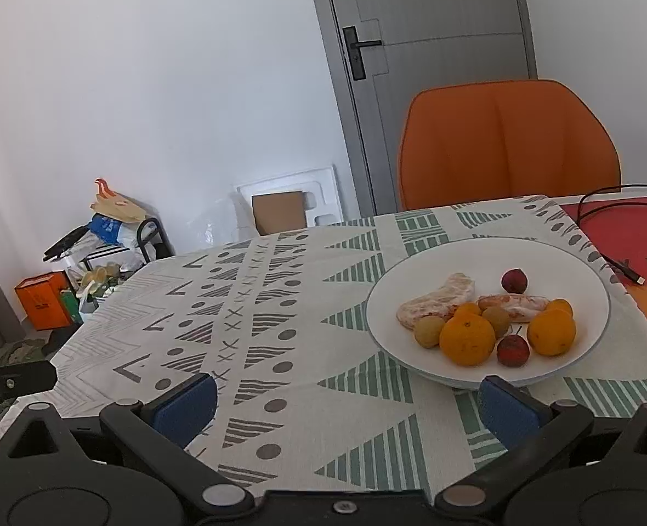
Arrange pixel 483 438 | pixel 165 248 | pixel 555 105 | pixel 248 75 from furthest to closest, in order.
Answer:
pixel 165 248 > pixel 248 75 > pixel 555 105 > pixel 483 438

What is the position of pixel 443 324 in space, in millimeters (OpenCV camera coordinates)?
(94, 49, 312)

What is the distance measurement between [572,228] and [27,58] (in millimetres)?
2511

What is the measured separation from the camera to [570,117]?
0.690 metres

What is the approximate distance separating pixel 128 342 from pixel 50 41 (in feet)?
6.779

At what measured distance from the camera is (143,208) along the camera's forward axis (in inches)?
76.30

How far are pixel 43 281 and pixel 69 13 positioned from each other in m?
1.521

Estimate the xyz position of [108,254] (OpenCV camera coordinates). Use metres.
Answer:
(-1.093, -0.054, 1.883)

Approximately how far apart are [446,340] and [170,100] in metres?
1.802

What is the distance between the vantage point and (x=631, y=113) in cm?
84.9

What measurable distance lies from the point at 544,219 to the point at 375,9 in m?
1.376

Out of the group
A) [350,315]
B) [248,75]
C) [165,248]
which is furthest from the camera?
[165,248]

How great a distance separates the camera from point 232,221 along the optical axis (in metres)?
1.723

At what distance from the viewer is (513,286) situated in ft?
1.135

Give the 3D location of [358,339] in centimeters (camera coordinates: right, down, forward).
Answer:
(3.1, 6.8, 36.1)

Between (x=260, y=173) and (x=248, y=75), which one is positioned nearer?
(x=248, y=75)

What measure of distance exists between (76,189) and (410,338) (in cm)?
219.1

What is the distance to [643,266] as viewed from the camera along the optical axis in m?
0.348

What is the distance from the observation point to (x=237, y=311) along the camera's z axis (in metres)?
0.439

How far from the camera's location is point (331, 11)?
144.8 cm

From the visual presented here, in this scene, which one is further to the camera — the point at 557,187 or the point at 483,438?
the point at 557,187

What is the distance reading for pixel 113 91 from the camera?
5.510ft

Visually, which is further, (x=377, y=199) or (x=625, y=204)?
(x=377, y=199)
